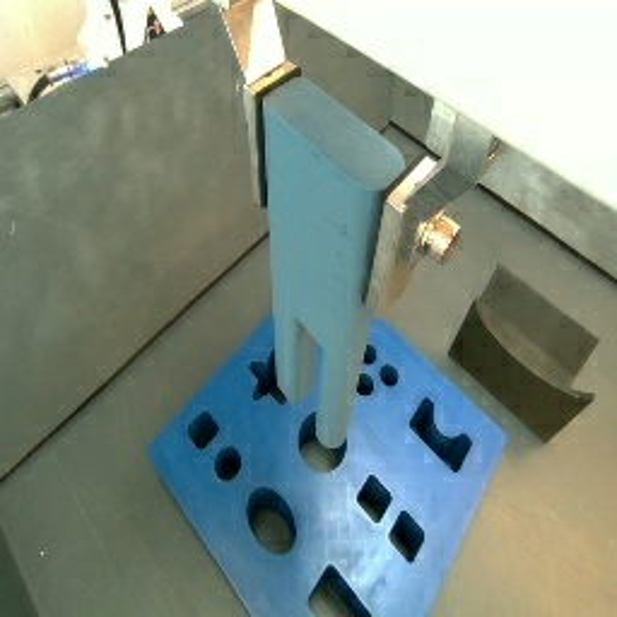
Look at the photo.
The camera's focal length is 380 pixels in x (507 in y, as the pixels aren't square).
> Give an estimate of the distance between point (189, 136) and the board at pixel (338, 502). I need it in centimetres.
Approximately 34.0 cm.
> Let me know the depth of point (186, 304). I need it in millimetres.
About 454 mm from the camera.
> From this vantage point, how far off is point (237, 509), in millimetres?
307 mm.
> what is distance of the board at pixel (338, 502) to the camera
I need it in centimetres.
Depth: 31.4 cm.
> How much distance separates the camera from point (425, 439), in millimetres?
It's roughly 375 mm from the lens.
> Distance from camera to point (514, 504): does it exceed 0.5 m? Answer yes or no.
No
